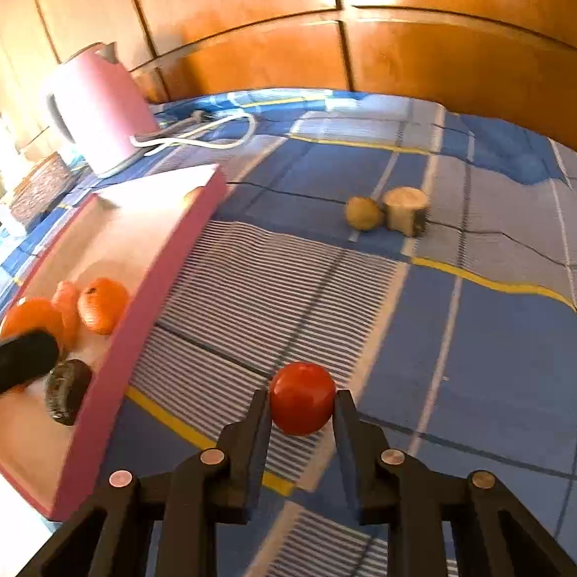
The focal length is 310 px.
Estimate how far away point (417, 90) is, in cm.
32.0
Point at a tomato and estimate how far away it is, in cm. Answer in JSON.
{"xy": [301, 388], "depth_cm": 11.5}
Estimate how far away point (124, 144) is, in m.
0.374
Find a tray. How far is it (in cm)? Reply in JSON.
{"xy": [135, 231], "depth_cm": 25.7}
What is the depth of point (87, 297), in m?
0.165
